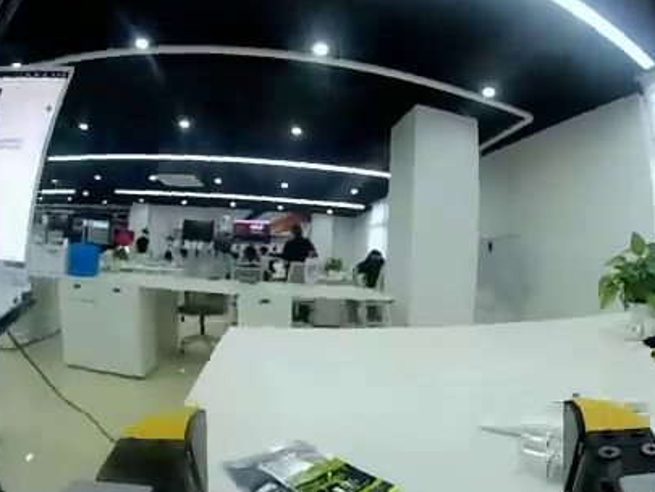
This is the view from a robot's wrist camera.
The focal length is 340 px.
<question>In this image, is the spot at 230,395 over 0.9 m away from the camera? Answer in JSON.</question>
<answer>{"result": false}</answer>
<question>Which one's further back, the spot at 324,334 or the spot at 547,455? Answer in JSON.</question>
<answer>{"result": "spot at 324,334"}</answer>
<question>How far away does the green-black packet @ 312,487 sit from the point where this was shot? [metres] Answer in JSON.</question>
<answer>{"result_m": 0.276}</answer>
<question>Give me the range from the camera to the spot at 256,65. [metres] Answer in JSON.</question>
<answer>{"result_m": 2.786}</answer>
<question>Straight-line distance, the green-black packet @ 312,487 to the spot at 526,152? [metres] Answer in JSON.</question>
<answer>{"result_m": 3.819}</answer>
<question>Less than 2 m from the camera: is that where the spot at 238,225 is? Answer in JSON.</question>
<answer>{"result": false}</answer>
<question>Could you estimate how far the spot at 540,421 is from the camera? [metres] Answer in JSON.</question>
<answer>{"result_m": 0.380}</answer>
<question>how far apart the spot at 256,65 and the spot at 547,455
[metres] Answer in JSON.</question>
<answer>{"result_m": 3.272}</answer>
